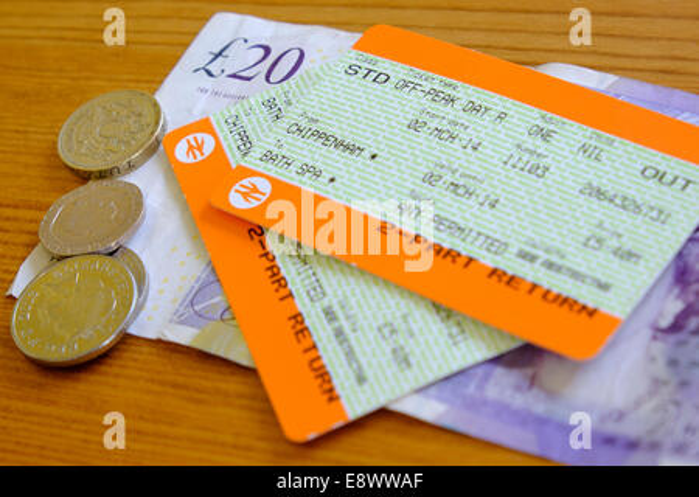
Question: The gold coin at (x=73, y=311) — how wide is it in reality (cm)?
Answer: 2.4 centimeters

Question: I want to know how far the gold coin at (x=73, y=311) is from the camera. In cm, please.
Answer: 18.8 centimeters

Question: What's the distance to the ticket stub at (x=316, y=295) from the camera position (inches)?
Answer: 7.2 inches

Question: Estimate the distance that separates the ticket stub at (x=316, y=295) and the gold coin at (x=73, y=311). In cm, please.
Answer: 4.4 centimeters

